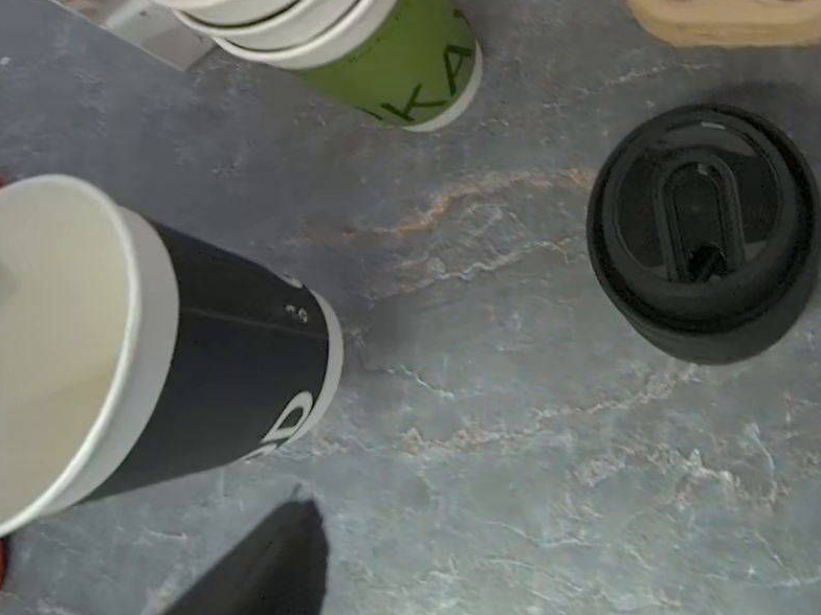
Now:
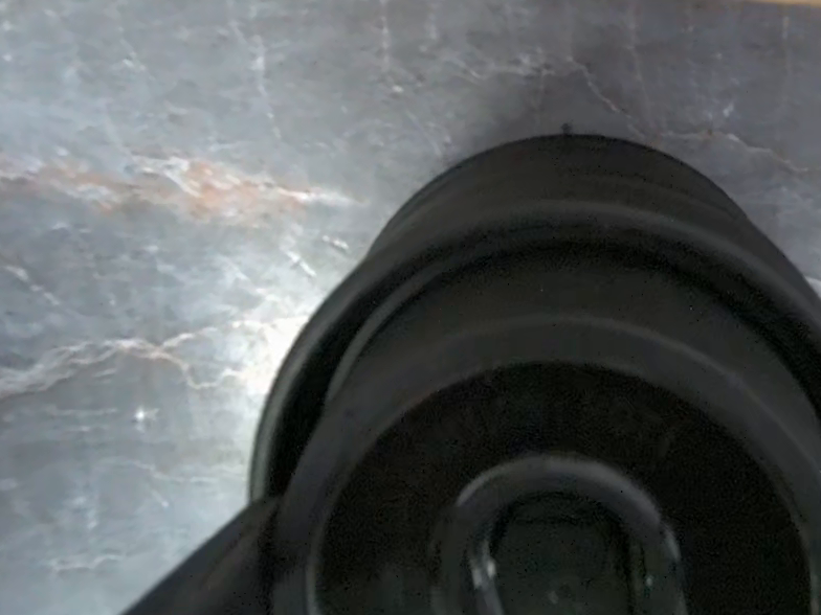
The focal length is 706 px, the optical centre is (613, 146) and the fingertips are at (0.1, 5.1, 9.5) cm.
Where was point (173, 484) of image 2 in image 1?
[553, 308]
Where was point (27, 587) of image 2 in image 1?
[487, 359]
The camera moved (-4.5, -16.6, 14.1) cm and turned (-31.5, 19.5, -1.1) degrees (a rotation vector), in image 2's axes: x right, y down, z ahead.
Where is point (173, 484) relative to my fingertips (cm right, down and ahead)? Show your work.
Same point in image 1: (553, 308)
Lens distortion: small
Without the rotation = (553, 308) rotated by (31.5, -19.5, 1.1) degrees = (281, -103)
Parallax in y = -103 − 484 = -587 px
Pixels from centre = -103 − 146 = -249 px
Depth = (focal length × move down − pixels from centre × move ahead) / parallax = (706 × (-16.6) − (-249) × 14.1) / (-587) = (-11719.6 − (-3510.9)) / (-587) = -8208.7 / (-587) = 14.0 cm
Right of the camera ≈ -8.8 cm
Down from the camera ≈ 6.3 cm
From the fingertips = (right, down, depth) − fingertips = (-8.8, 6.3, 14.0) − (0.1, 5.1, 9.5) = (-8.9, 1.2, 4.5) cm
Between the fingers? no
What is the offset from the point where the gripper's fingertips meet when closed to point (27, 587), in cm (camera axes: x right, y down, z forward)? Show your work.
Same point in image 1: (487, 359)
Lens distortion: small
Without the rotation = (487, 359) rotated by (31.5, -19.5, 1.1) degrees = (208, -47)
Parallax in y = -47 − 587 = -634 px
Pixels from centre = -47 − 146 = -193 px
Depth = (focal length × move down − pixels from centre × move ahead) / parallax = (706 × (-16.6) − (-193) × 14.1) / (-634) = (-11719.6 − (-2721.3)) / (-634) = -8998.3 / (-634) = 14.2 cm
Right of the camera ≈ -11.9 cm
Down from the camera ≈ 8.3 cm
From the fingertips = (right, down, depth) − fingertips = (-11.9, 8.3, 14.2) − (0.1, 5.1, 9.5) = (-12.0, 3.2, 4.7) cm
Between the fingers? no
